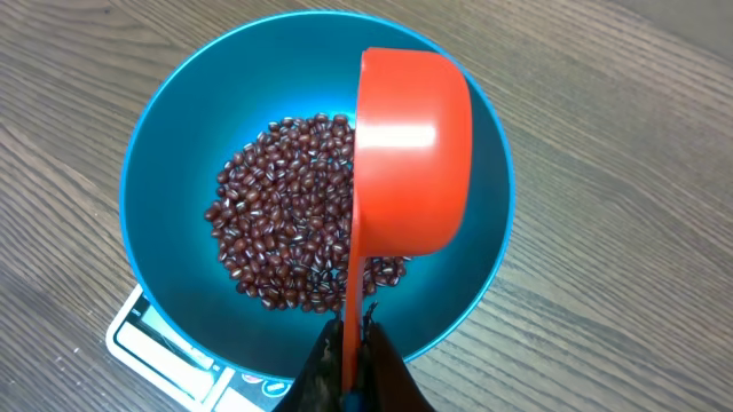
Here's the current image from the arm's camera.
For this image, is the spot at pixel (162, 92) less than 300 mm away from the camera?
Yes.
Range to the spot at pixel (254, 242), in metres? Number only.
0.203
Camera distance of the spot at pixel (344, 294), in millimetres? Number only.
201
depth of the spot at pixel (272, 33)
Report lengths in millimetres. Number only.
184
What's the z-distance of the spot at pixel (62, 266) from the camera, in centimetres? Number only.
24.4
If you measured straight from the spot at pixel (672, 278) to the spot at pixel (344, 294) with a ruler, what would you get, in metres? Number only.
0.231
